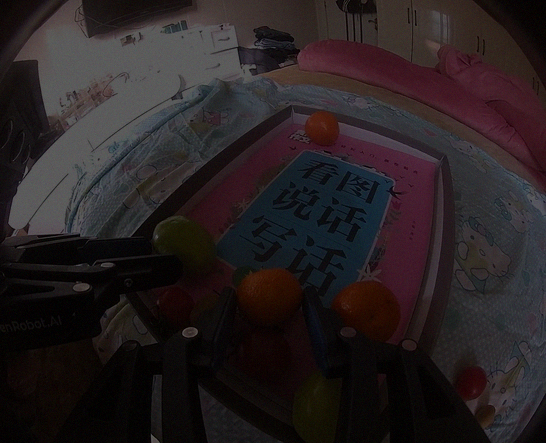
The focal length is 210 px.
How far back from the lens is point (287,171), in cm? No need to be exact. 21
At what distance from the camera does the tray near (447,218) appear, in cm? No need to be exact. 13
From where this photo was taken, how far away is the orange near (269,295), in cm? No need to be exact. 10
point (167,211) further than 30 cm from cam Nope.
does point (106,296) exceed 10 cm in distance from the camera Nope.
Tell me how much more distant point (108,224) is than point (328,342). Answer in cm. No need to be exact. 13
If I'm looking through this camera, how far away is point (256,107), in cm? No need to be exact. 33
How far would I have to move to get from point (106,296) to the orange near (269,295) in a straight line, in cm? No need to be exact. 8
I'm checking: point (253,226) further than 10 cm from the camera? Yep.
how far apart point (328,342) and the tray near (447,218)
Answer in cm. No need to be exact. 16
